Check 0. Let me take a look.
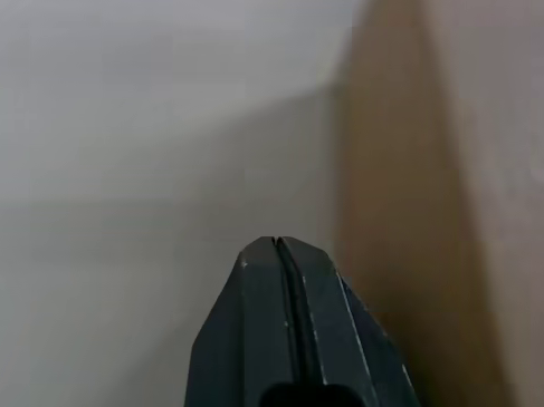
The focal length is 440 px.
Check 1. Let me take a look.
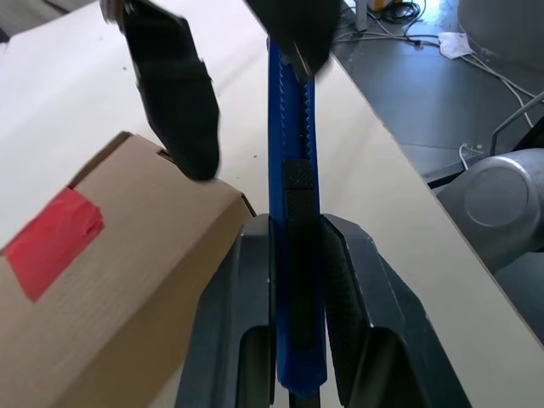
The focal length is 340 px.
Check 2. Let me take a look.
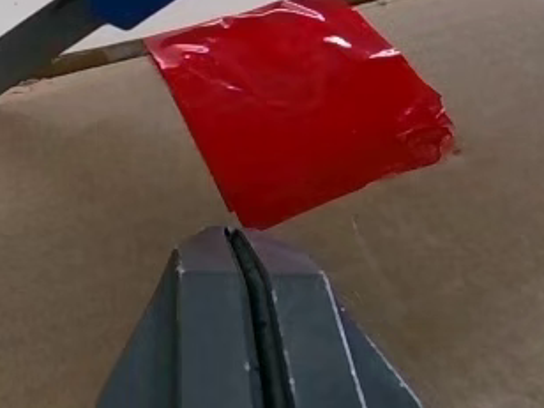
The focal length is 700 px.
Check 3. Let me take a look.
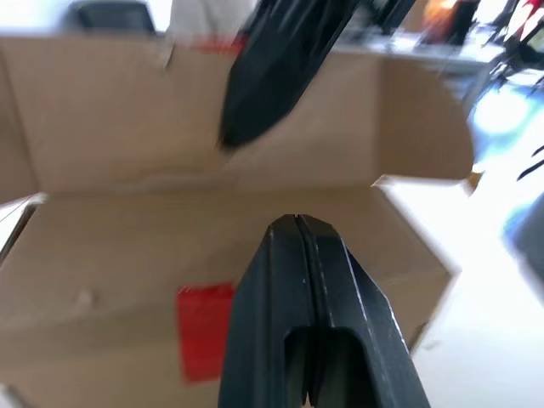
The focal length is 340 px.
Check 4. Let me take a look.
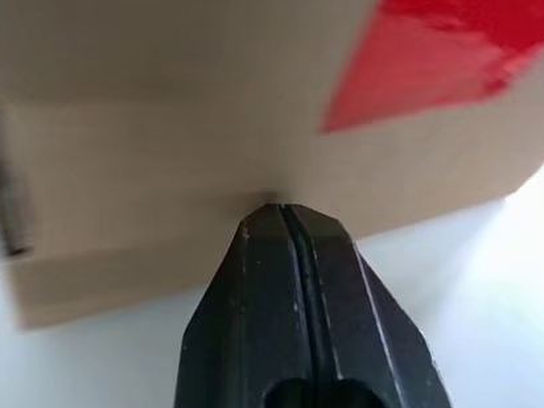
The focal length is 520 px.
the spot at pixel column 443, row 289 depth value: 126 mm
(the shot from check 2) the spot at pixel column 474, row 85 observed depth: 144 mm
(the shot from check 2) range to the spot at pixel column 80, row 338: 98 mm
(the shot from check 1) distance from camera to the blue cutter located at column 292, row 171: 97 mm
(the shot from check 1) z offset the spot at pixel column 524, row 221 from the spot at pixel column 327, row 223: 203 mm
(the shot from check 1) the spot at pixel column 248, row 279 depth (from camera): 65 mm
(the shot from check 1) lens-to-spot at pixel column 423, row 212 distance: 225 mm
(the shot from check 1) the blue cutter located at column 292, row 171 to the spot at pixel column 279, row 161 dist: 5 mm
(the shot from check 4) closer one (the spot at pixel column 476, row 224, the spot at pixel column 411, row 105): The spot at pixel column 411, row 105
